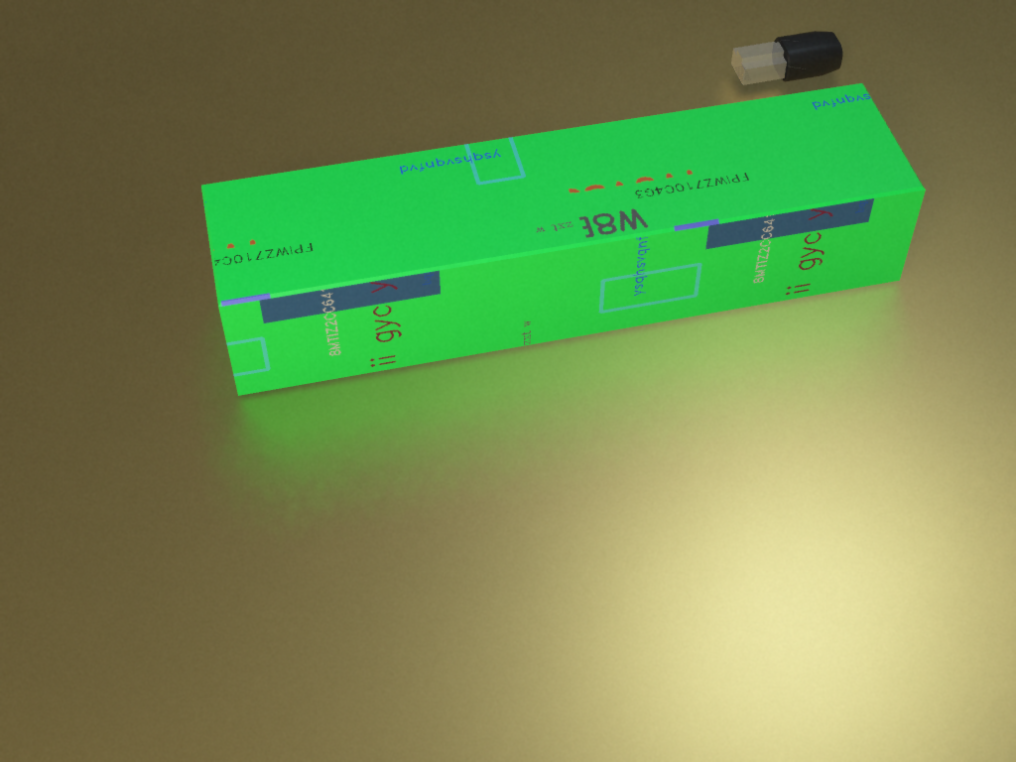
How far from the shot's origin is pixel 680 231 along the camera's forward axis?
41.4cm

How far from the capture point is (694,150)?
0.43 metres

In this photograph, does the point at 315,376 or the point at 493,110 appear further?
the point at 493,110

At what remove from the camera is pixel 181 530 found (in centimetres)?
39.7

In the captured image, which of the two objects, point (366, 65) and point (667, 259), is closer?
point (667, 259)

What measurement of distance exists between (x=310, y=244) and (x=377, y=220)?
20 millimetres

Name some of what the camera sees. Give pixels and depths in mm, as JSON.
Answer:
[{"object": "box", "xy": [556, 235], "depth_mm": 411}]

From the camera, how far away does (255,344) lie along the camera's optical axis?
41.0 centimetres

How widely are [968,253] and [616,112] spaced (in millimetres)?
123

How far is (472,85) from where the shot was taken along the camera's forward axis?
0.51 meters

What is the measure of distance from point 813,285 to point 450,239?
0.11 m

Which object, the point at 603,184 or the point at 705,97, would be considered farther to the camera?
the point at 705,97

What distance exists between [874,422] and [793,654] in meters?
0.08

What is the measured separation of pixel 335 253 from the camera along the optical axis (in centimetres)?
40.7

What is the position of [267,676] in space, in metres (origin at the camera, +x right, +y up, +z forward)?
(-0.059, -0.072, 0.369)

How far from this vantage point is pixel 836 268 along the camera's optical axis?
1.447ft

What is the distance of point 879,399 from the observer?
0.42m

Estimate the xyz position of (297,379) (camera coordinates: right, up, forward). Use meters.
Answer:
(-0.059, 0.000, 0.425)
